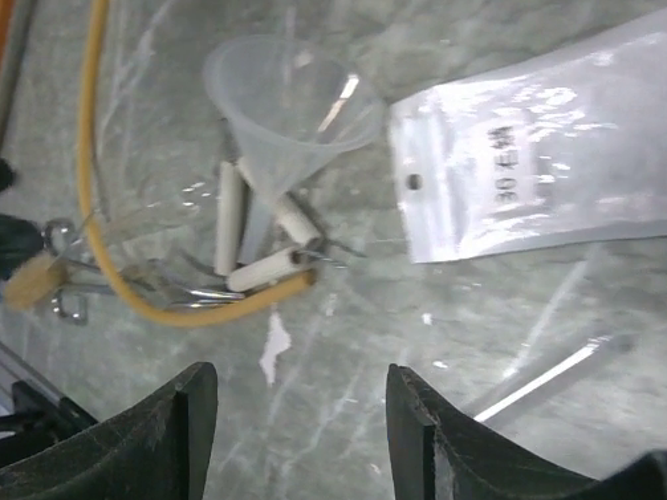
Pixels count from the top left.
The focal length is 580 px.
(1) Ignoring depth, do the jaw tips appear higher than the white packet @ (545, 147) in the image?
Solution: No.
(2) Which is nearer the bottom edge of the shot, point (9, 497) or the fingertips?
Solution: Point (9, 497) is nearer the bottom of the shot than the fingertips.
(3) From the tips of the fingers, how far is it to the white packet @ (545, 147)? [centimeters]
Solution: 10 centimeters from the fingertips.
